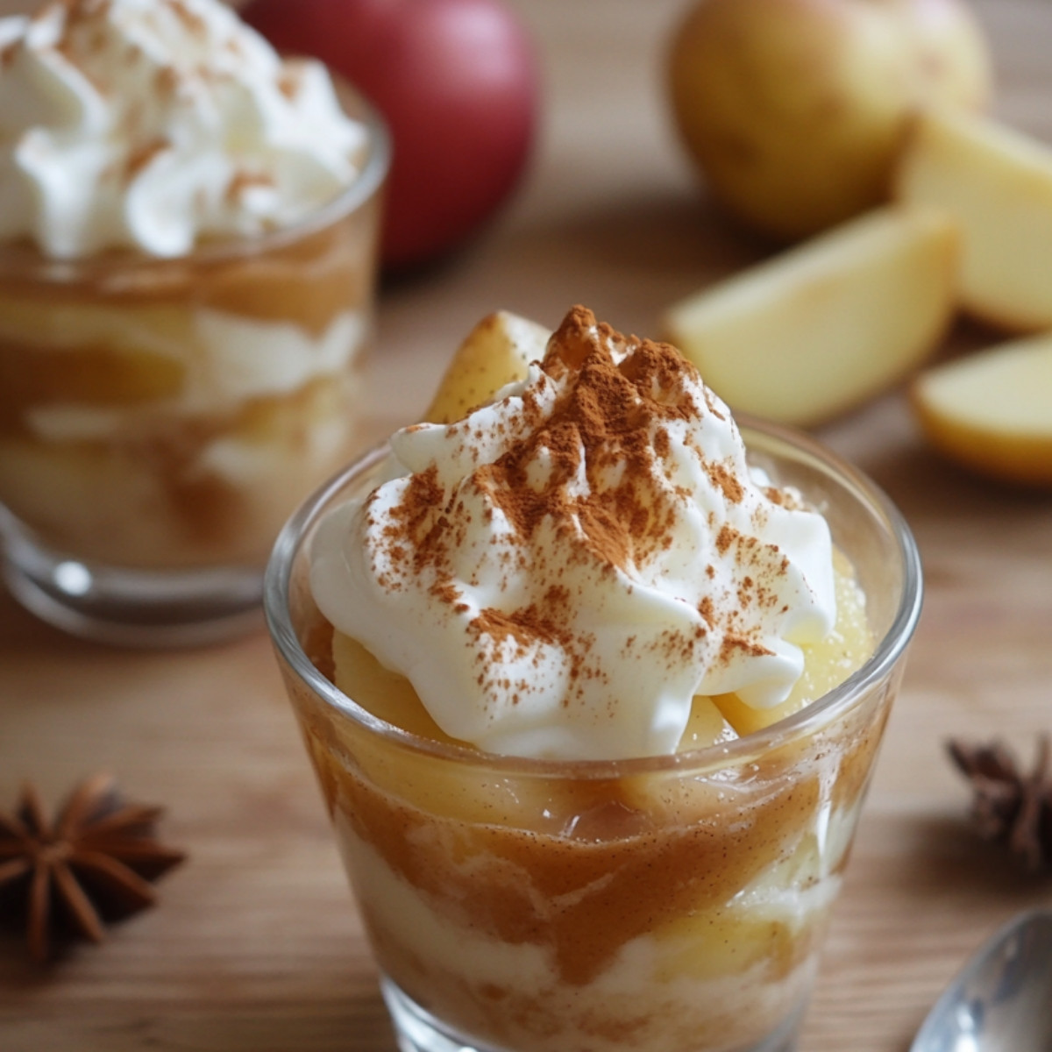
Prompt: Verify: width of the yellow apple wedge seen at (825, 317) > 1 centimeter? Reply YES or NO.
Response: YES

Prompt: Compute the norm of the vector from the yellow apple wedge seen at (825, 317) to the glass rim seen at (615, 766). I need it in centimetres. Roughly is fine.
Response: 22 centimeters

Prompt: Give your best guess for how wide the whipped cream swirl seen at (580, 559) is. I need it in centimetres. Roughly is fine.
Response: 6 centimeters

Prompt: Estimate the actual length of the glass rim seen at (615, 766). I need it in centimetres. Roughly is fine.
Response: 7 centimeters

